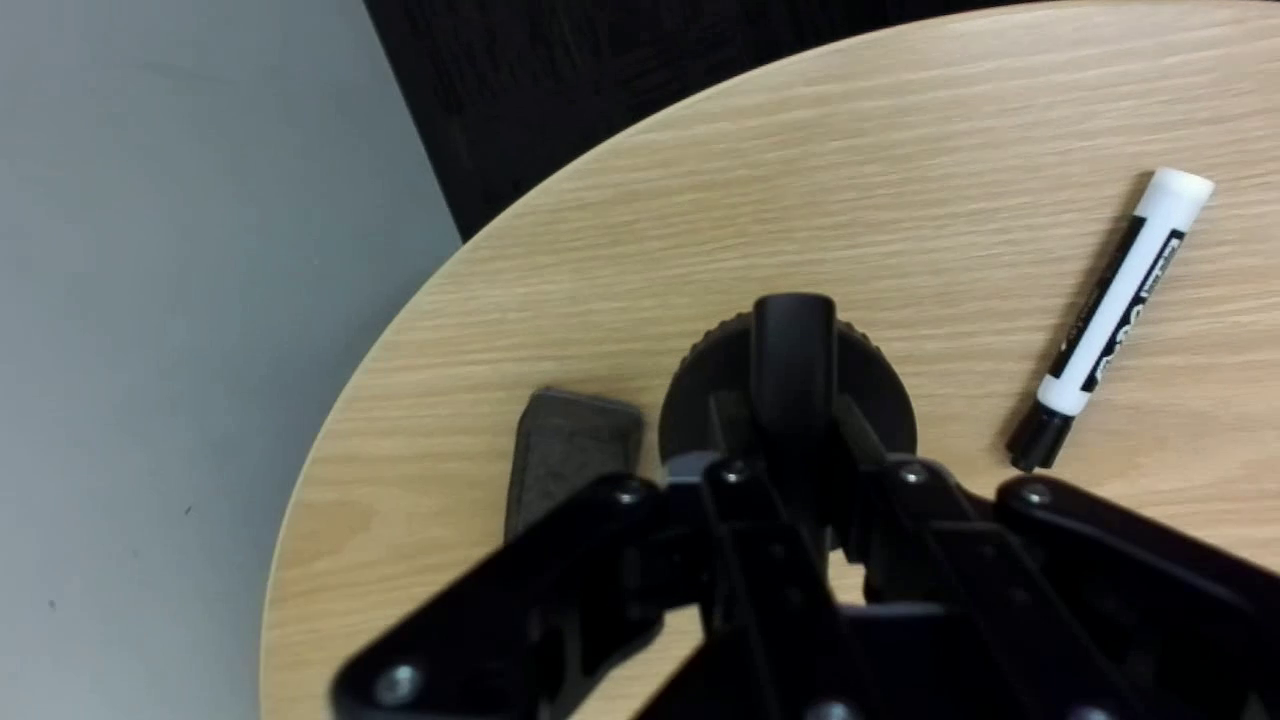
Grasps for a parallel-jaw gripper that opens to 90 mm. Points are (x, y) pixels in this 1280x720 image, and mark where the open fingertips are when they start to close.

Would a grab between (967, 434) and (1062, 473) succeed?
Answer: No

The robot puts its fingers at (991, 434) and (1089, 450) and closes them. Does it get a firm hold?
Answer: No

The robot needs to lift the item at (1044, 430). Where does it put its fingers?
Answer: [[1043, 305], [1139, 341]]

